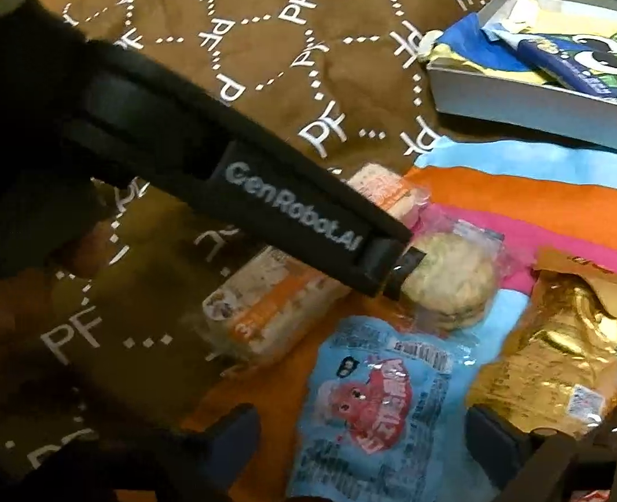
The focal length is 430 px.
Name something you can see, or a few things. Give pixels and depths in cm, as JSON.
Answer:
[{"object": "shallow box", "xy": [561, 105], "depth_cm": 21.0}]

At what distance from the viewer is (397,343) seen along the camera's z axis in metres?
0.18

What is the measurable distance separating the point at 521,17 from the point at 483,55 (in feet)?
0.38

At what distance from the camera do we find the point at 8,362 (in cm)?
16.4

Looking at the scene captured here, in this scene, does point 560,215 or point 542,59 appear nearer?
point 560,215

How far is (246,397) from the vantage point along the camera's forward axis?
0.17 metres

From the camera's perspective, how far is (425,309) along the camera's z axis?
7.18 inches

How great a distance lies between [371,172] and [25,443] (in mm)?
210

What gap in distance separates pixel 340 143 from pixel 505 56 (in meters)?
0.17

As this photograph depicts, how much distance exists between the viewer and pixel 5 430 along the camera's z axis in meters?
0.14

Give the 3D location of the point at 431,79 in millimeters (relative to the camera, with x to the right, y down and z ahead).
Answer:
(78, -116, 262)

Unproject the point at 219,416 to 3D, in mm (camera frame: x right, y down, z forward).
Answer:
(-36, 63, 158)

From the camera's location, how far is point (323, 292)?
7.10 inches

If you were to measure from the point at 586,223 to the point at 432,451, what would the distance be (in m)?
0.14

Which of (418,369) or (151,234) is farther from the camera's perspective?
(151,234)

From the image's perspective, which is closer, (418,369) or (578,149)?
(418,369)

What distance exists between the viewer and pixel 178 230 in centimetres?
23.7

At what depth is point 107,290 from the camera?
0.654 feet
